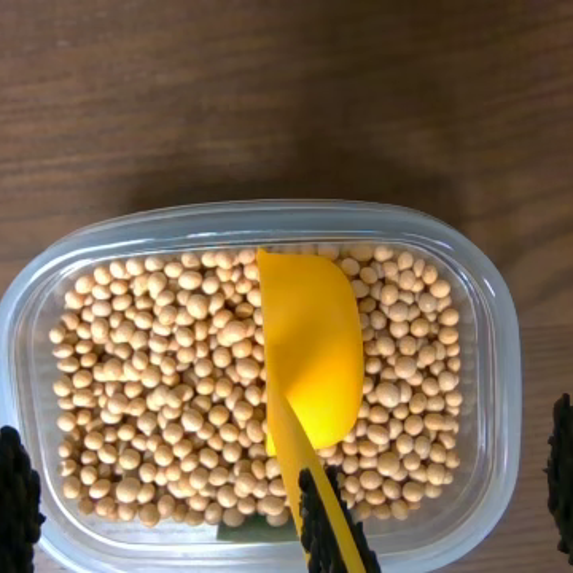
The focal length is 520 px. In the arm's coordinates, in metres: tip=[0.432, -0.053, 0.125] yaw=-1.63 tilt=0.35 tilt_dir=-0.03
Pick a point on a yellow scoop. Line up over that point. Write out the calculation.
Yellow scoop: pixel (309, 307)
Going straight down, the gripper lands at: (277, 393)
Error right in the image ≈ 0.009 m
Error up in the image ≈ 0.024 m
Image right, in the arm's axes = (cos(yaw), sin(yaw)) = (cos(-1.63), sin(-1.63)) = (-0.059, -0.998)
Image up, in the arm's axes = (-sin(yaw), cos(yaw)) = (0.998, -0.059)
Move = error right × image right + error up × image up = 0.009 × (-0.059, -0.998) + 0.024 × (0.998, -0.059) = (0.023, -0.010) m
Target = tip + move = (0.432, -0.053) + (0.023, -0.010) = (0.455, -0.063) m
Length of the move = √(0.023² + (-0.010)²) = 0.025 m
Already lined up (within 0.02 m)? 0.025 ≥ 0.02, so no
